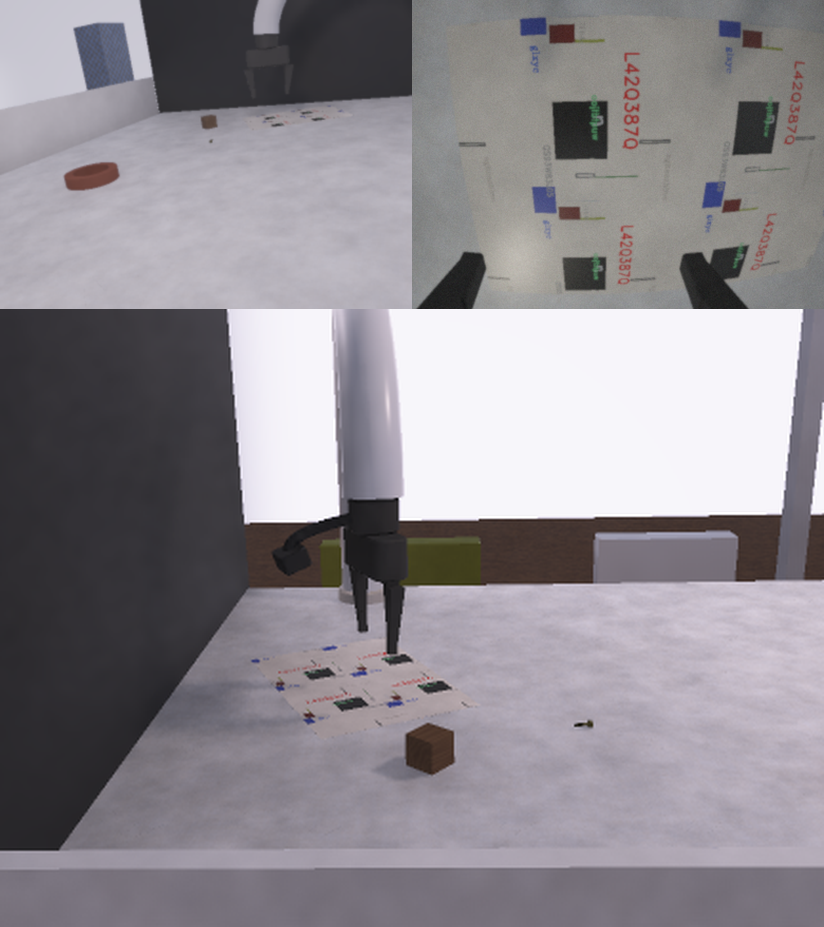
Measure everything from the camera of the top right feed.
### depth of the surface at (750, 93)
Measure in cm. Round it. Digits only.
19

### The surface at (427, 58) vs the surface at (608, 293), which is nearer the lens?
surface at (427, 58)

### Between the surface at (423, 135) and the surface at (724, 266), which is nearer the lens?
surface at (423, 135)

### please estimate depth for the surface at (542, 245)
Measure in cm. Round it. Digits only.
22

### i need the depth for the surface at (594, 284)
Measure in cm. Round it. Digits only.
24

